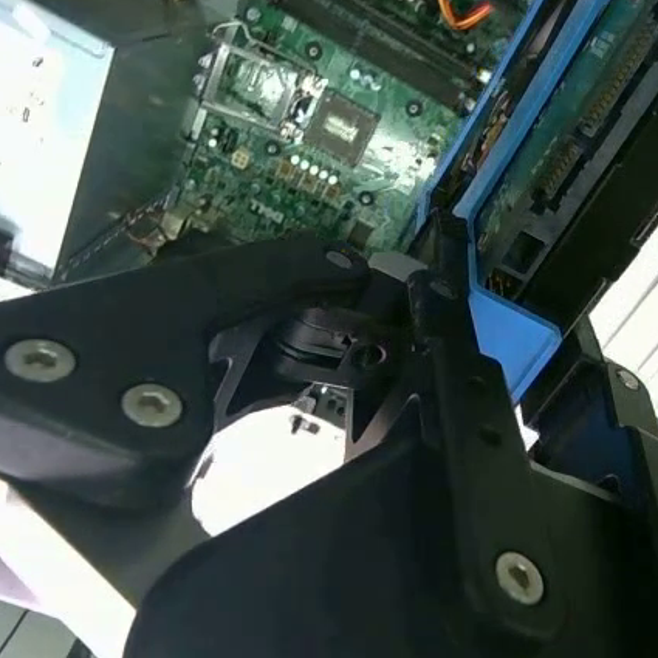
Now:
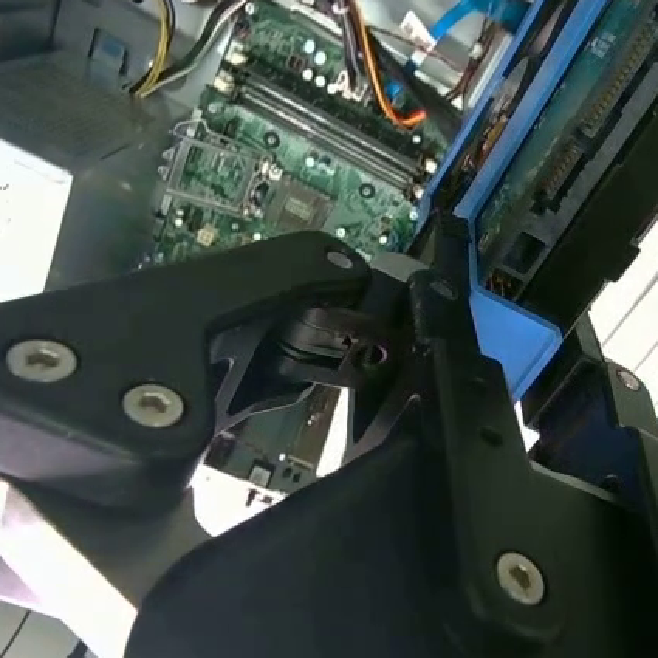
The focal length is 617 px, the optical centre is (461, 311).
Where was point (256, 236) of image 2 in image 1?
[293, 160]
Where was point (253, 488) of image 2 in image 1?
[298, 414]
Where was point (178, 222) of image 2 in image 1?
[212, 143]
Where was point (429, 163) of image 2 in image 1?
[484, 74]
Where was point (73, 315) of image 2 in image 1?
on the gripper
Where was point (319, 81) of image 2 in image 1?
out of view
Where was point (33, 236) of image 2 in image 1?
[67, 122]
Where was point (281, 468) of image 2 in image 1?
[325, 398]
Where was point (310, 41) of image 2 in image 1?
out of view
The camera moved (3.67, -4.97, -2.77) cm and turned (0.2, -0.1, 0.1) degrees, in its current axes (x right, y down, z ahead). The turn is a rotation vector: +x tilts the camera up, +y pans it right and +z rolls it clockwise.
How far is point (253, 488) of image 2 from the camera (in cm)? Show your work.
Match in image 1: (298, 414)
Lens distortion: small
With the camera's turn undone = (298, 414) rotated by (-0.2, 0.1, -0.1) degrees = (299, 416)
Parallax in y = 416 - 488 = -72 px
Pixels from centre = 416 - 311 = 105 px
Depth = (focal length × move down - pixels from centre × move ahead) / parallax = (617 × (-4.97) - 105 × (-2.77)) / (-72) = (-3066.49 - (-290.85)) / (-72) = -2775.64 / (-72) = 38.6 cm
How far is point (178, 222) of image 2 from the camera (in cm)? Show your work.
Match in image 1: (212, 143)
Lens distortion: small
With the camera's turn undone = (212, 143) rotated by (-0.2, 0.1, -0.1) degrees = (213, 146)
Parallax in y = 146 - 222 = -76 px
Pixels from centre = 146 - 311 = -165 px
Depth = (focal length × move down - pixels from centre × move ahead) / parallax = (617 × (-4.97) - (-165) × (-2.77)) / (-76) = (-3066.49 - 457.05) / (-76) = -3523.54 / (-76) = 46.4 cm
